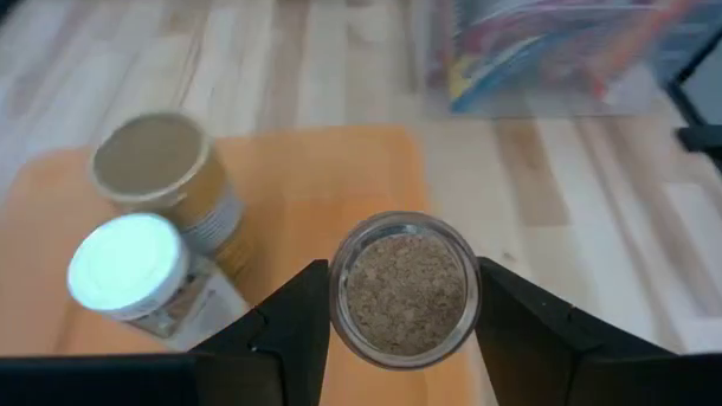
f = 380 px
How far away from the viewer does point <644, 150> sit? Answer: about 33.4 centimetres
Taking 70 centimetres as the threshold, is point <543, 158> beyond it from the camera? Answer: no
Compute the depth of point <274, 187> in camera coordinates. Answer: about 31.9 centimetres
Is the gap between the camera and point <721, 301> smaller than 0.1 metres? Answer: no
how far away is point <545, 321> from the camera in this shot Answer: about 6.7 centimetres
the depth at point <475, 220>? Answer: about 29.7 centimetres
